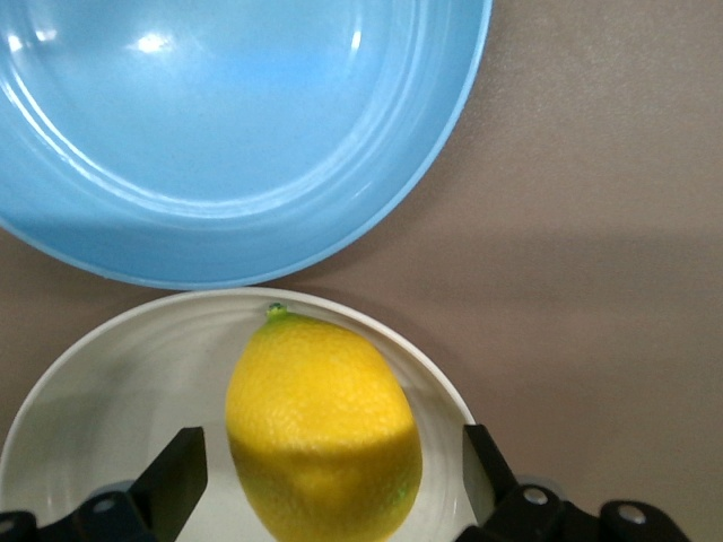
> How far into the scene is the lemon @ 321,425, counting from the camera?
Around 13.5 cm
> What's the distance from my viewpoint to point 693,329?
Around 18.6 cm
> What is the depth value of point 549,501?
Around 10.1 cm
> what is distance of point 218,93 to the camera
Around 16.4 cm
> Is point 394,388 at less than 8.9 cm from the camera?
No
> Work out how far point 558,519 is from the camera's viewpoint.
Around 9.7 cm
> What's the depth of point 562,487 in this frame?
Around 20.3 cm
